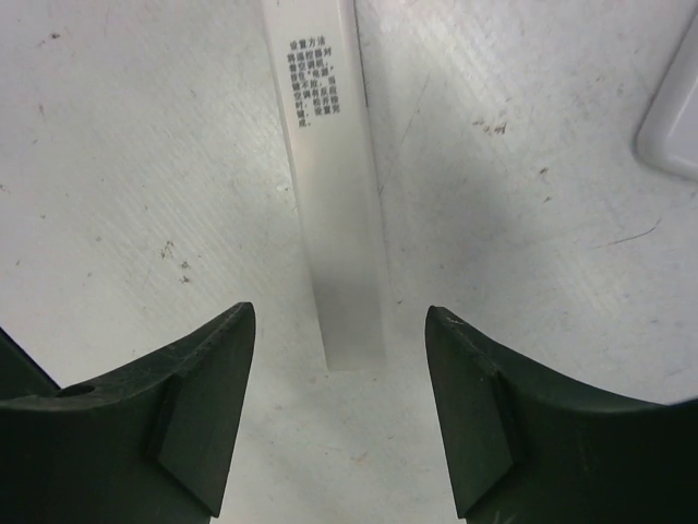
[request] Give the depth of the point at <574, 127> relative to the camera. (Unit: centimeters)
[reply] 15.7 centimeters
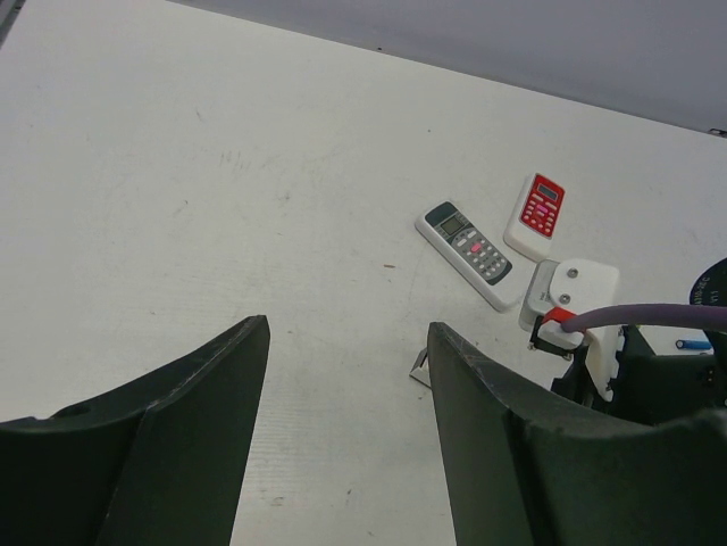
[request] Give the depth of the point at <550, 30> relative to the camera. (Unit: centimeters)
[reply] 64.5 centimeters
